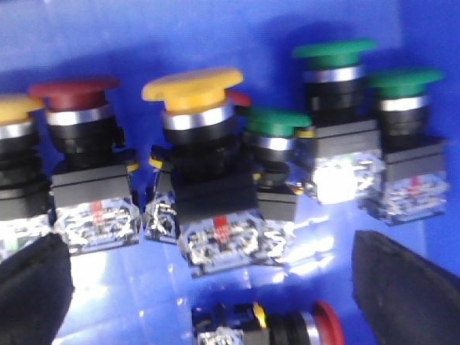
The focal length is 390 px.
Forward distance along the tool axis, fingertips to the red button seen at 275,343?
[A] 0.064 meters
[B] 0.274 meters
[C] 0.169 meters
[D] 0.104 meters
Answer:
[A] 0.064 meters
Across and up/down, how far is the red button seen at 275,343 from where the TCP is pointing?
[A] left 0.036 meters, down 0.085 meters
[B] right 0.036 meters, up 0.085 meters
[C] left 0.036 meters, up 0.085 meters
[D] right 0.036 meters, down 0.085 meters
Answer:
[D] right 0.036 meters, down 0.085 meters
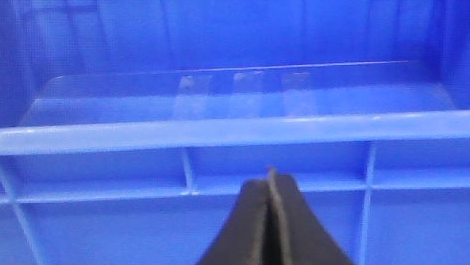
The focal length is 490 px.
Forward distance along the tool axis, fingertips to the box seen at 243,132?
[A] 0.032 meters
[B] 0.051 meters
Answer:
[B] 0.051 meters
